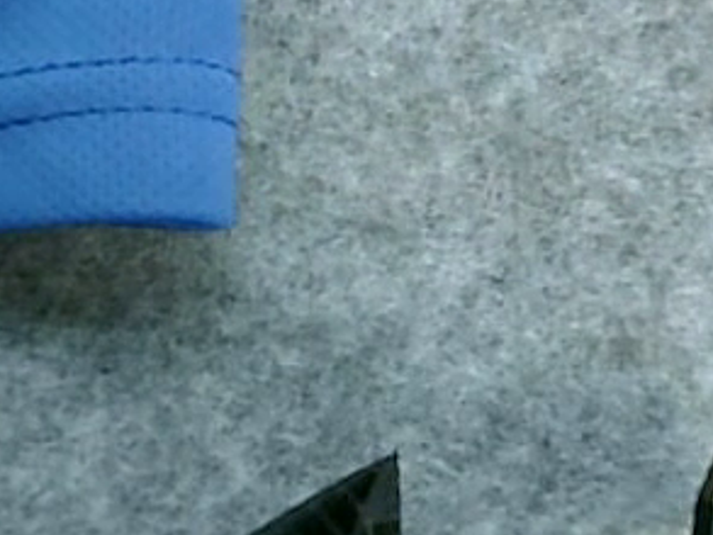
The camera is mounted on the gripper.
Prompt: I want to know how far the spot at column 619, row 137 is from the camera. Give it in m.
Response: In this image, the depth of the spot at column 619, row 137 is roughly 0.140 m.

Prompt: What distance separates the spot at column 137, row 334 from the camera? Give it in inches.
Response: The spot at column 137, row 334 lies at roughly 5.6 in from the camera.

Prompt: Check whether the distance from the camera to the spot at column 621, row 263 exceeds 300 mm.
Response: No.

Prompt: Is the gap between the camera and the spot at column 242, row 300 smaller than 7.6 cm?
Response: No.

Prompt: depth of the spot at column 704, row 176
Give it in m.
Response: The z-distance from the camera to the spot at column 704, row 176 is 0.139 m.

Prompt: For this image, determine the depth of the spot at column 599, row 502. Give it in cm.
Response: The depth of the spot at column 599, row 502 is 13.8 cm.

